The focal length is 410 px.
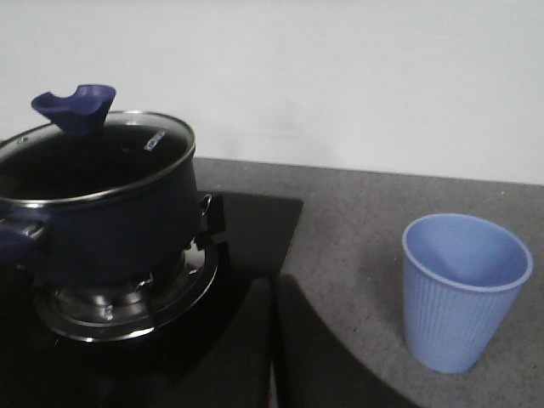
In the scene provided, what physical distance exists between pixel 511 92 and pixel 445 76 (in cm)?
7.6

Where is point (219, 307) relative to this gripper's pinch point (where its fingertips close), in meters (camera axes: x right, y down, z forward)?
(-0.052, 0.072, 0.267)

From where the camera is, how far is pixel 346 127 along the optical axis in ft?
1.85

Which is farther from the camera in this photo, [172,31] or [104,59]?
[104,59]

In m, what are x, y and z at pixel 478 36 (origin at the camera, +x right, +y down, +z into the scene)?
(0.226, -0.176, 0.468)

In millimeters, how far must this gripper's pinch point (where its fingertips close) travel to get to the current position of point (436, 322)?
213

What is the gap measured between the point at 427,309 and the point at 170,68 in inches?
18.12

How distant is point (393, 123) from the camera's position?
54.6cm

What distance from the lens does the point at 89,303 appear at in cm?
37.4

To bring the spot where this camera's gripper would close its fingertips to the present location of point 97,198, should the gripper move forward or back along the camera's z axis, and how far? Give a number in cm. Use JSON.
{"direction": "forward", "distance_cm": 16.8}

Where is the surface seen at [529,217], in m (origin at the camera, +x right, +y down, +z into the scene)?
(0.294, 0.026, 0.487)

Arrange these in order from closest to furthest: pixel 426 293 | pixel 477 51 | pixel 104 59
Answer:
pixel 426 293
pixel 477 51
pixel 104 59

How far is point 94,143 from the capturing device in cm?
32.9

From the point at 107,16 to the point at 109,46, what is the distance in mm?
40

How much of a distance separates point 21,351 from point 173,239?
16.0 centimetres

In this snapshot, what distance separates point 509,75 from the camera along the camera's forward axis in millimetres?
481

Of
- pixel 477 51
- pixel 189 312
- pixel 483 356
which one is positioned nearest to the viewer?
pixel 483 356

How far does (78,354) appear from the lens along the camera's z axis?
13.61 inches

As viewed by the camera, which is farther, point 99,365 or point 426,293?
point 99,365

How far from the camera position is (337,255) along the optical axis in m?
0.45

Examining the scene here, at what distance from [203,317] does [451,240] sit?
221 millimetres

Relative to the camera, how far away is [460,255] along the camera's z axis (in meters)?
0.33

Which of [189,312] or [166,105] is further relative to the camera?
[166,105]

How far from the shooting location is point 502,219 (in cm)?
48.5

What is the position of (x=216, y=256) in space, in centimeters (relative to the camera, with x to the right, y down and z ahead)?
(-6.1, 6.4, 43.2)

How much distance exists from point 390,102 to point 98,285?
39.8cm

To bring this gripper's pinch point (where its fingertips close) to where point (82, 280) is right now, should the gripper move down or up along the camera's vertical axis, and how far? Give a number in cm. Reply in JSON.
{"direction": "down", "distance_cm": 3.3}
